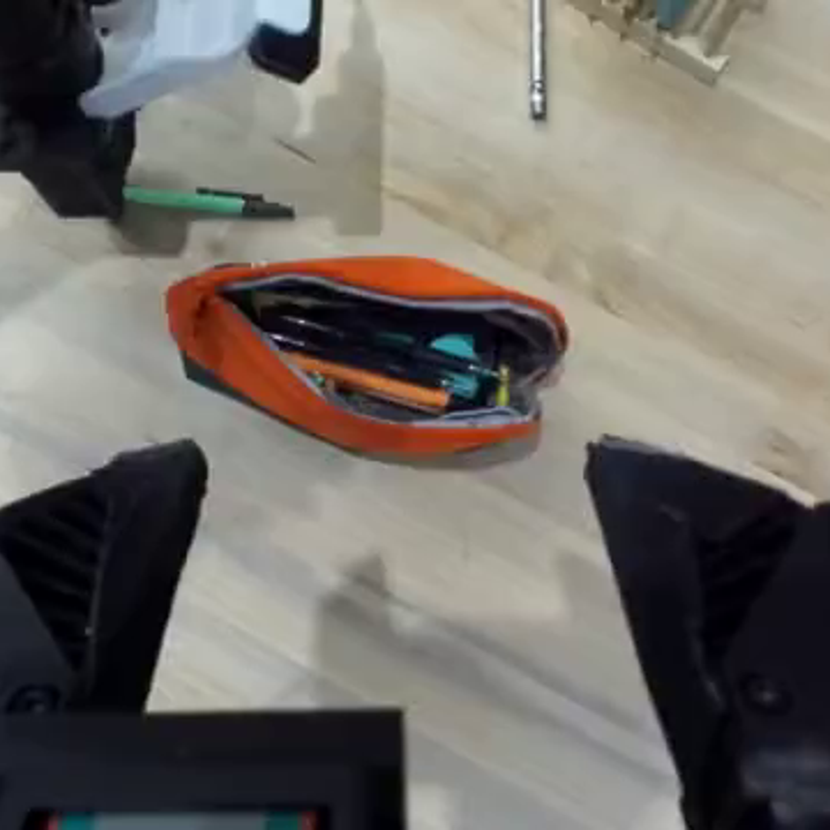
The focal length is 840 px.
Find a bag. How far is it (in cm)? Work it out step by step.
Location: (397, 356)
Opposite edges: (183, 357), (561, 357)
Size in the image = 561 - 183 = 378 px
Physical size ≈ 21.8 cm
Depth = focal length * physical size / size in the image = 840 * 21.8 / 378 = 48.4 cm
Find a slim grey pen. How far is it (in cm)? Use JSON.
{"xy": [536, 91], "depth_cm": 56.4}
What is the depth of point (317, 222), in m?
0.549
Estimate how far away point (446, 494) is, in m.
0.515
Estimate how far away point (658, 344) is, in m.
0.537
